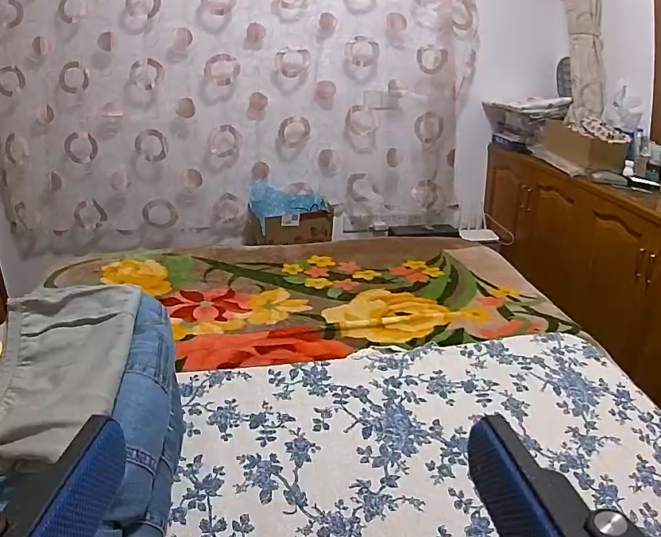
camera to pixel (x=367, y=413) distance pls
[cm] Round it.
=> 45cm.
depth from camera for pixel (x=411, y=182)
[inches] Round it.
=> 86in.
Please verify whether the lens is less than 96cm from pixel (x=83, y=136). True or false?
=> False.
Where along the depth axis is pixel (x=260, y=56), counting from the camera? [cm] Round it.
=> 189cm.
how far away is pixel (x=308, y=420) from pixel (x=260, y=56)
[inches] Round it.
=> 71in.
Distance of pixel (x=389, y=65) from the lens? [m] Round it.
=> 1.99m.
